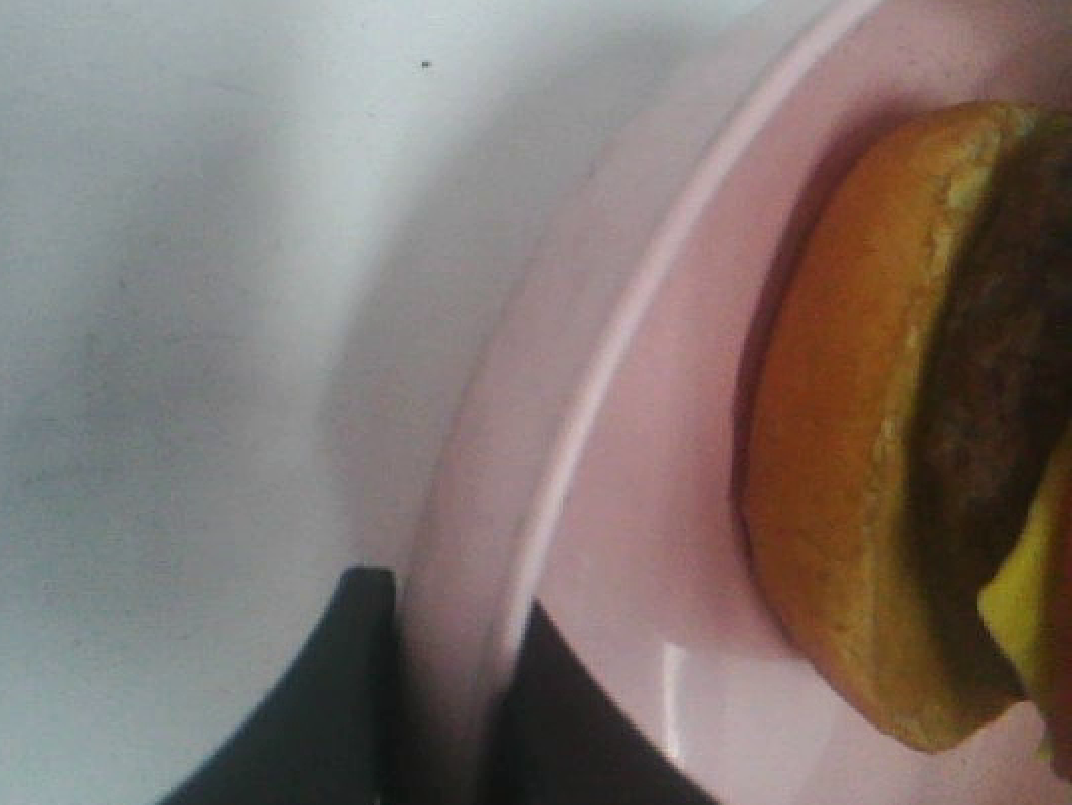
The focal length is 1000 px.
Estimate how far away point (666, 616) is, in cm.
15.0
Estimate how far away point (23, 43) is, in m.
0.13
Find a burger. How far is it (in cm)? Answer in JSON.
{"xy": [912, 437], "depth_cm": 13.7}
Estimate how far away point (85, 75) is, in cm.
13.6
